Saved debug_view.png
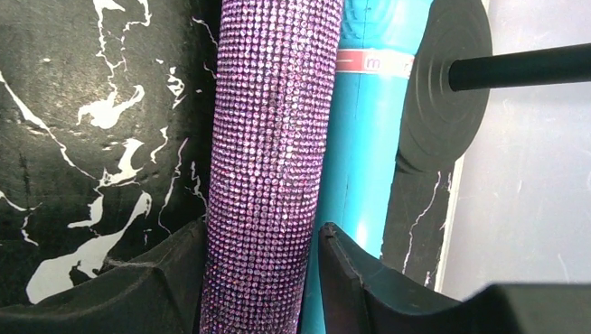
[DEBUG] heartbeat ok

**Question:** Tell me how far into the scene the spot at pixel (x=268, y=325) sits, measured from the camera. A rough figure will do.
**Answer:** 14 cm

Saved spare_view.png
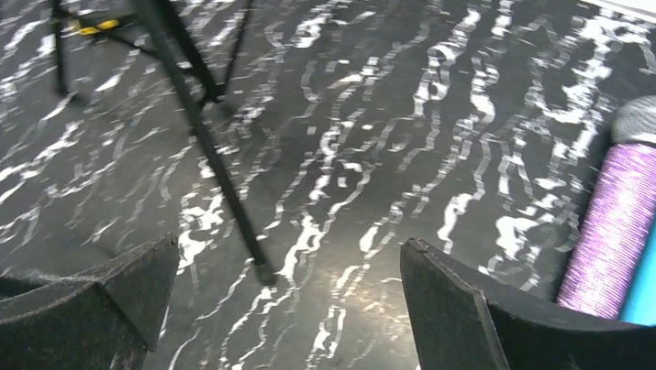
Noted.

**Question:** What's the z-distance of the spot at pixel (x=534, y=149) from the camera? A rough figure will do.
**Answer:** 40 cm

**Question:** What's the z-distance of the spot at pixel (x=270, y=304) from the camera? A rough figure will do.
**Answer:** 36 cm

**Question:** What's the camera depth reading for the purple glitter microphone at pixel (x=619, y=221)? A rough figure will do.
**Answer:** 33 cm

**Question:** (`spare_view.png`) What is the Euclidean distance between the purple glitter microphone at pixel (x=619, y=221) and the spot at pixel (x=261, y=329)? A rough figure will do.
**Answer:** 32 cm

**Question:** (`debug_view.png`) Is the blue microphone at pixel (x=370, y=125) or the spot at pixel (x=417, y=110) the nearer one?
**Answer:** The blue microphone at pixel (x=370, y=125)

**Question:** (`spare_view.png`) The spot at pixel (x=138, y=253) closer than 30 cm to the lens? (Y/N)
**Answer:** Y

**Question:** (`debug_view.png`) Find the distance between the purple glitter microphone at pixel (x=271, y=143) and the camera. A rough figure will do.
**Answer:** 12 cm

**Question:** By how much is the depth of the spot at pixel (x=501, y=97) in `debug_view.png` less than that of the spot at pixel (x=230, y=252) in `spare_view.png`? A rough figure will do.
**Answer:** 7 cm

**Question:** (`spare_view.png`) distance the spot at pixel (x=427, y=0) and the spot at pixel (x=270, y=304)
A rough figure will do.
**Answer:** 39 cm

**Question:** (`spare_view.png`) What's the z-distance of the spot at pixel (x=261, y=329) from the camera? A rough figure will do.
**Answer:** 36 cm

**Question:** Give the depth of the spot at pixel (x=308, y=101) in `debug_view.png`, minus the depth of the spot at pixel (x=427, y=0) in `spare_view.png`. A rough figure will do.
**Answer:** -36 cm

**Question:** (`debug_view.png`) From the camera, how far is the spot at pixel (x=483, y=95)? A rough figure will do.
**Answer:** 25 cm

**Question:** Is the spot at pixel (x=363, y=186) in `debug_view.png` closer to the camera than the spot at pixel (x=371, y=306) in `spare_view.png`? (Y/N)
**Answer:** Y

